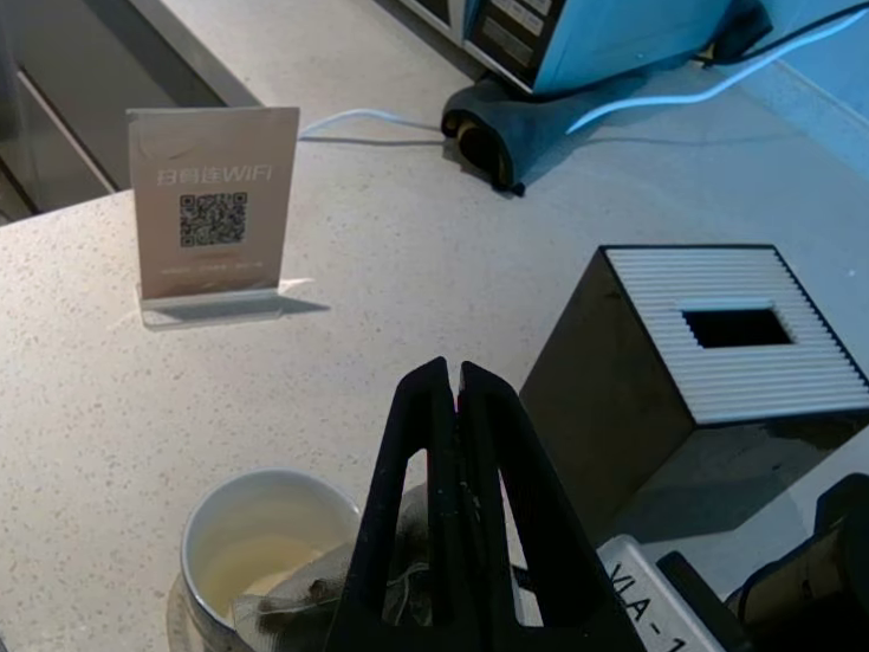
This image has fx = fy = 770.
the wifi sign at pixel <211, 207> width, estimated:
9.8 cm
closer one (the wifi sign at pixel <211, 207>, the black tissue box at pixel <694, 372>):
The black tissue box
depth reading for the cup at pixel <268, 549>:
41.9 cm
